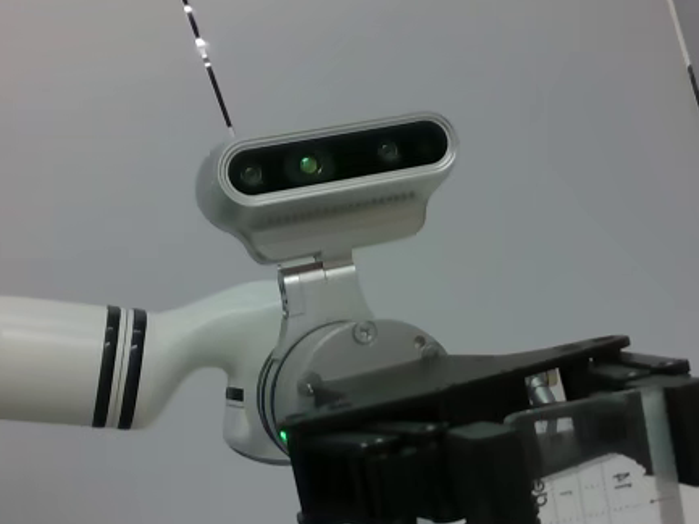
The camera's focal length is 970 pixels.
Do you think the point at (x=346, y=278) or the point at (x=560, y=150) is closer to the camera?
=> The point at (x=346, y=278).
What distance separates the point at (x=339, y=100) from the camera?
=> About 0.844 meters.
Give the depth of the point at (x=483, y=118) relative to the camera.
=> About 0.860 meters.
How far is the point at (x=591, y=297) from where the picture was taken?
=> About 0.878 meters.
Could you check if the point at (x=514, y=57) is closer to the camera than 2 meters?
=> Yep.
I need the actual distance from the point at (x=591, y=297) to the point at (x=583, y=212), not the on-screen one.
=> About 0.078 meters.
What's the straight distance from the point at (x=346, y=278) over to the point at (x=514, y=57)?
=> About 0.519 meters.
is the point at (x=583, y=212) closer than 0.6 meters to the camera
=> Nope.
